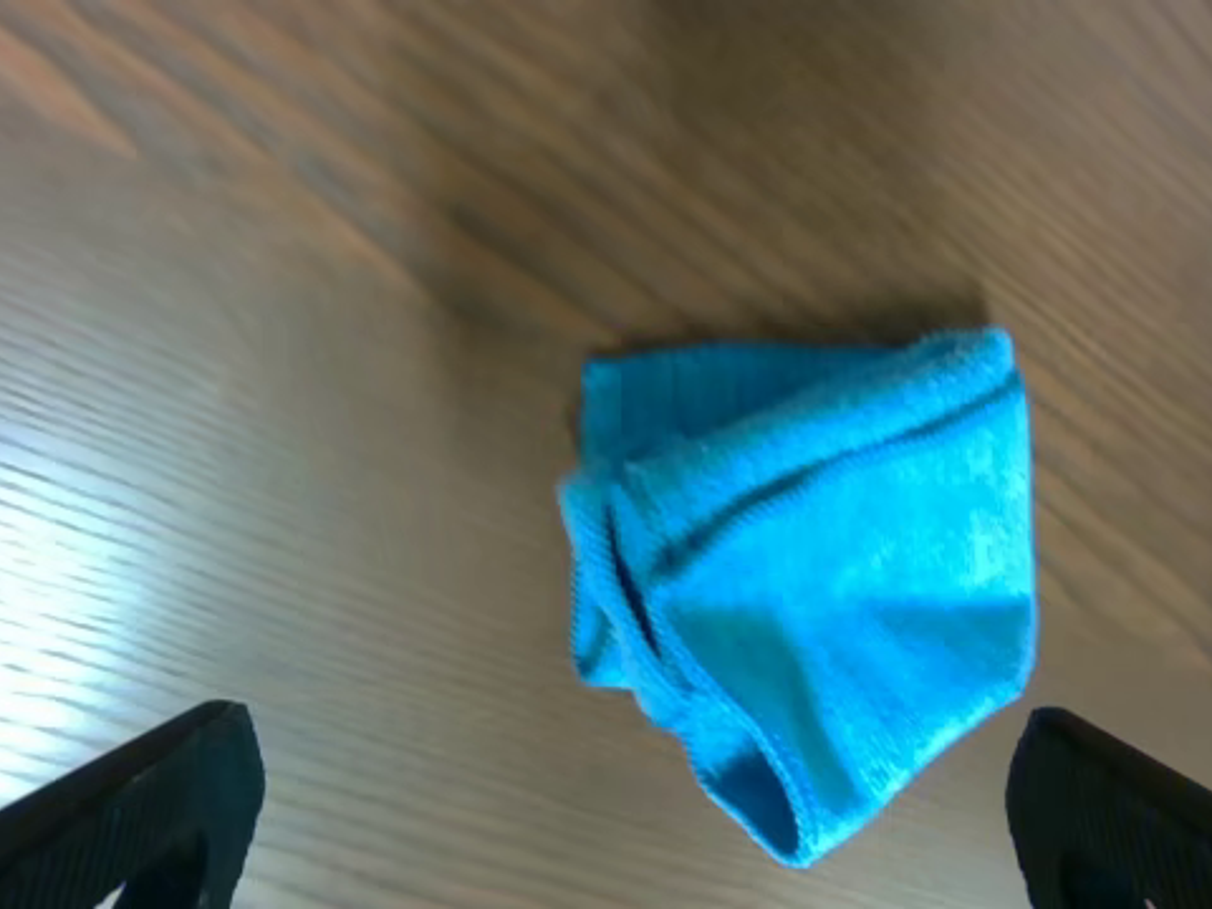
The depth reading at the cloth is 21.0 centimetres.
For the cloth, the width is 14.6 centimetres.
